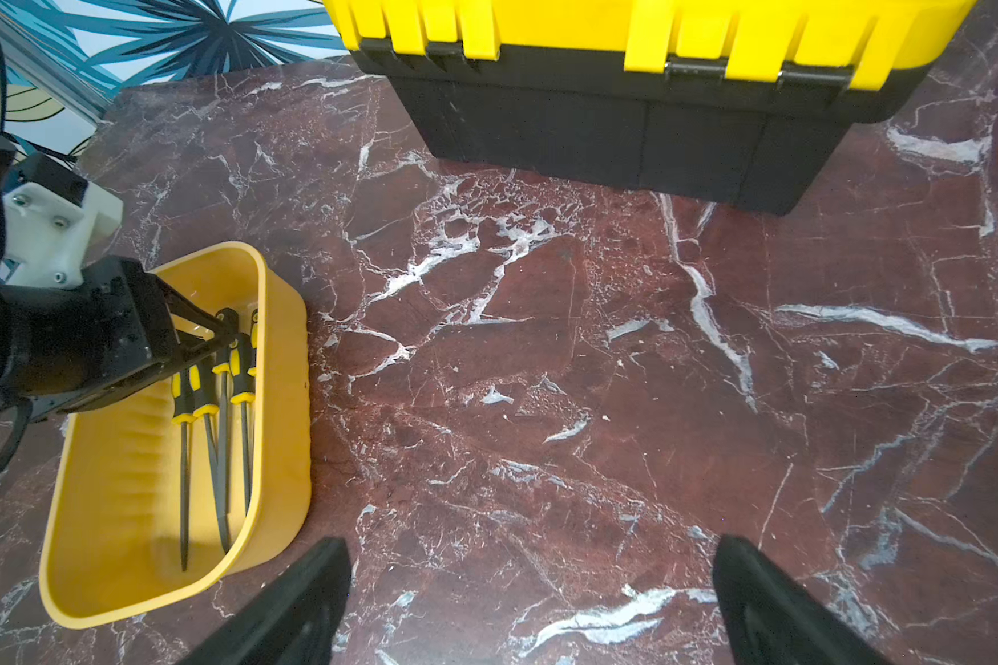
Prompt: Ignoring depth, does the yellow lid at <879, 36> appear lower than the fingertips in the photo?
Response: No.

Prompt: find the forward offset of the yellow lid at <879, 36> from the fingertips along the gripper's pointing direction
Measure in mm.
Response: The yellow lid at <879, 36>: 141 millimeters.

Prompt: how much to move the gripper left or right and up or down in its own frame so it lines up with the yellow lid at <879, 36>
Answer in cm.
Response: Go 14.9 centimeters right and 12.2 centimeters up.

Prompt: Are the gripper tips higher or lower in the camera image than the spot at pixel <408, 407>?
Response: In the camera image, the gripper tips appear lower than the spot at pixel <408, 407>.

